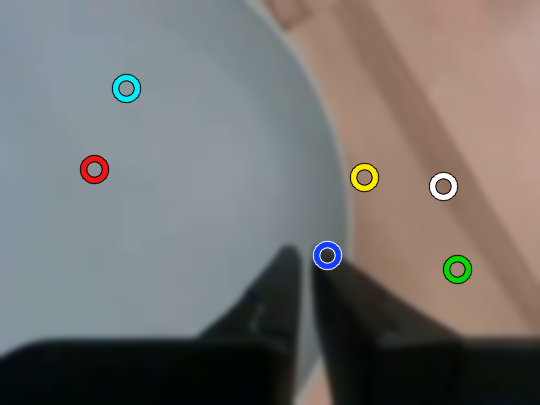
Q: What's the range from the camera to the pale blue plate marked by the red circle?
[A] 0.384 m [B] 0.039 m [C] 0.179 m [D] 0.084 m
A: [C] 0.179 m
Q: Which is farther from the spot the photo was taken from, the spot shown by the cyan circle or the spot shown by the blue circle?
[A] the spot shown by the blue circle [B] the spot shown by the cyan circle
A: [B] the spot shown by the cyan circle
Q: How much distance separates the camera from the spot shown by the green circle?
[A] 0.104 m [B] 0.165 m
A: [B] 0.165 m
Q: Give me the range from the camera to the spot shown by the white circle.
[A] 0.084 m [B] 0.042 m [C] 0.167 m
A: [C] 0.167 m
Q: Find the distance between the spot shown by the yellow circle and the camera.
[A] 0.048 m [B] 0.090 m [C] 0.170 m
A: [C] 0.170 m
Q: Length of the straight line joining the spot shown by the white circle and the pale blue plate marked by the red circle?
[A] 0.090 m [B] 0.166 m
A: [B] 0.166 m
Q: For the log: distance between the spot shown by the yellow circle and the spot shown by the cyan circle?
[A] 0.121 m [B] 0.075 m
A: [A] 0.121 m
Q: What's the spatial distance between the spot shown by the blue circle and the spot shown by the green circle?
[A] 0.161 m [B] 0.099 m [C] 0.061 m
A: [B] 0.099 m
